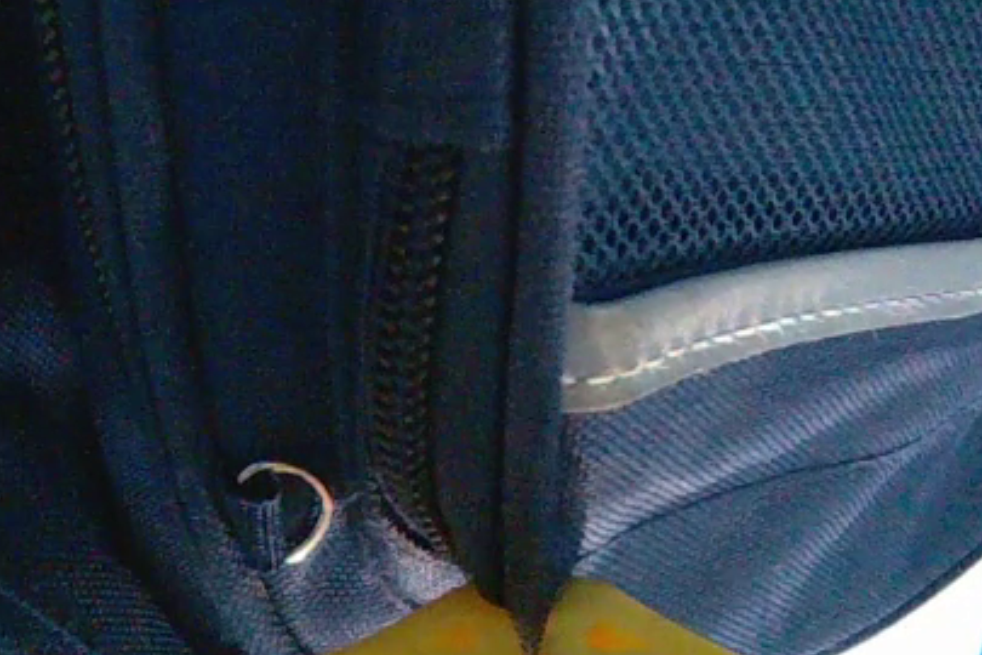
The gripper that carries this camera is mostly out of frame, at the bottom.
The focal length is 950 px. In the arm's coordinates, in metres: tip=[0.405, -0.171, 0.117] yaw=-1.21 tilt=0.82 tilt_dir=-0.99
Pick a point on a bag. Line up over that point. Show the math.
Bag: pixel (204, 372)
Going straight down, the gripper lands at: (380, 548)
Offset right in the image ≈ -0.012 m
Offset up in the image ≈ 0.022 m
Image right, in the arm's axes = (cos(yaw), sin(yaw)) = (cos(-1.21), sin(-1.21)) = (0.353, -0.936)
Image up, in the arm's axes = (-sin(yaw), cos(yaw)) = (0.936, 0.353)
Move = offset right * image right + offset up * image up = -0.012 * (0.353, -0.936) + 0.022 * (0.936, 0.353) = (0.016, 0.019) m
New position = tip + move = (0.405, -0.171) + (0.016, 0.019) = (0.421, -0.152) m
Length of the move = sqrt(0.016^2 + 0.019^2) = 0.025 m
Lined up already (within 0.02 m)? 0.025 >= 0.02, so no
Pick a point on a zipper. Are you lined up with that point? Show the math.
Zipper: pixel (425, 171)
Going straight down, the gripper lands at: (380, 548)
Offset right in the image ≈ -0.004 m
Offset up in the image ≈ 0.046 m
Image right, in the arm's axes = (cos(yaw), sin(yaw)) = (cos(-1.21), sin(-1.21)) = (0.353, -0.936)
Image up, in the arm's axes = (-sin(yaw), cos(yaw)) = (0.936, 0.353)
Move = offset right * image right + offset up * image up = -0.004 * (0.353, -0.936) + 0.046 * (0.936, 0.353) = (0.042, 0.020) m
New position = tip + move = (0.405, -0.171) + (0.042, 0.020) = (0.447, -0.151) m
Length of the move = sqrt(0.042^2 + 0.020^2) = 0.047 m
Lined up (within 0.02 m)? 0.047 >= 0.02, so no
